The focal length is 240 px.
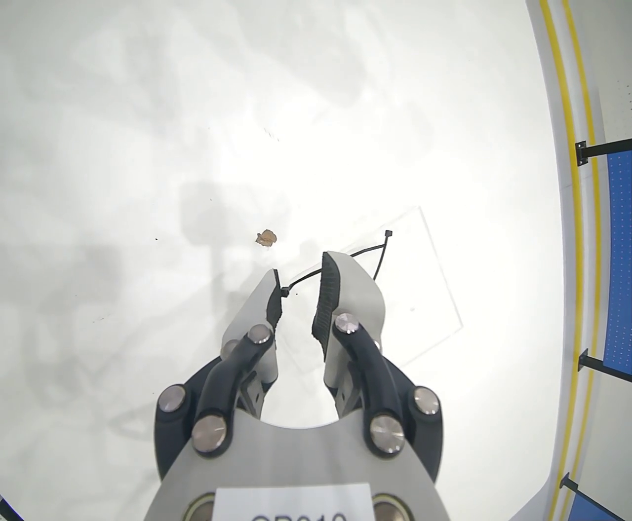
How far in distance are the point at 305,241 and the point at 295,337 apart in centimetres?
7.2

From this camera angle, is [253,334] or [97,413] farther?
[97,413]

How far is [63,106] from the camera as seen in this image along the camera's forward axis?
12.5 centimetres

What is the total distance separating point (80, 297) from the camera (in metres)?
0.136

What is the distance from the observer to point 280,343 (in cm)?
17.9

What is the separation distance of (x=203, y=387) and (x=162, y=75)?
0.567ft

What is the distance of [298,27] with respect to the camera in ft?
0.515

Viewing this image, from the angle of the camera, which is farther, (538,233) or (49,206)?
(538,233)

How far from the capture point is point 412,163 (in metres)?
0.199

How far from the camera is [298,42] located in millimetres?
158

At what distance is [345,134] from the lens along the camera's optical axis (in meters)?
0.177

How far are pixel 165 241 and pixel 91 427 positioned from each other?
4.84 inches

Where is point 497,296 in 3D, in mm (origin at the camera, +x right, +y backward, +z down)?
(214, -255, 38)

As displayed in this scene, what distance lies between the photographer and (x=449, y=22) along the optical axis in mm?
197

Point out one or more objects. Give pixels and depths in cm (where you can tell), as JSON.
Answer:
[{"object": "loose tie", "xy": [368, 250]}, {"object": "clear sheet", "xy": [434, 296]}, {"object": "brown scrap", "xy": [266, 238], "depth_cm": 16.7}]

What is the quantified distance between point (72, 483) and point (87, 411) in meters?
0.055

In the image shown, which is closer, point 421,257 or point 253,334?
point 253,334

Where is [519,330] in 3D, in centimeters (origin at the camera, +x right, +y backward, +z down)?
(26.0, -27.6, 8.2)
